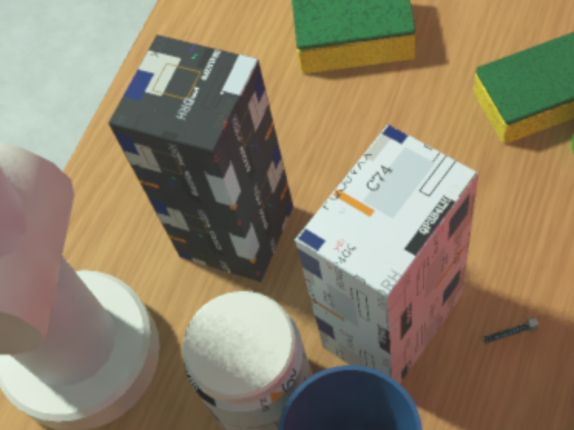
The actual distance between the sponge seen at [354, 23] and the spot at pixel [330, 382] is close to 0.327 m.
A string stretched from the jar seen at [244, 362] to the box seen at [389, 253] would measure 0.122 m.
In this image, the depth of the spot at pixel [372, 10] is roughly 0.748 m.
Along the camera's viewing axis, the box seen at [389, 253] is 0.485 m out.
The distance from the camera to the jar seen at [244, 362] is 0.542 m.
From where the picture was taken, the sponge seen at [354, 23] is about 0.743 m away.
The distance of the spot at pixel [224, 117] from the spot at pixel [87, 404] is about 0.232 m.
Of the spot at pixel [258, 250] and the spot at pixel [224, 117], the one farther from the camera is the spot at pixel [258, 250].
